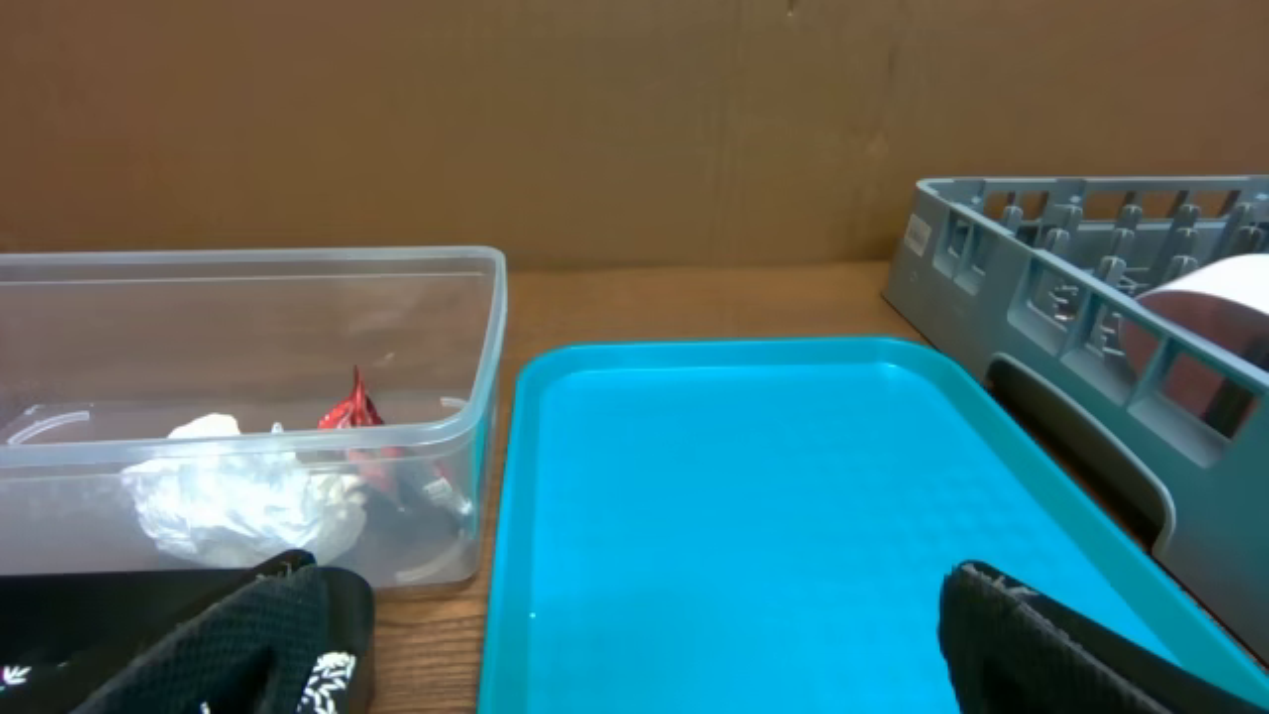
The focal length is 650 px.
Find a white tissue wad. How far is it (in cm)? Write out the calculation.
Pixel: (230, 506)
Edges: (135, 505), (359, 505)
Apparent size = 359 - 135 = 224 px
True size: about 7.9 cm
Depth = focal length * true size / apparent size = 650 * 7.9 / 224 = 22.9 cm
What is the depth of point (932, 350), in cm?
49.9
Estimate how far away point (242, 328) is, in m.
0.383
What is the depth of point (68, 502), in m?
0.229
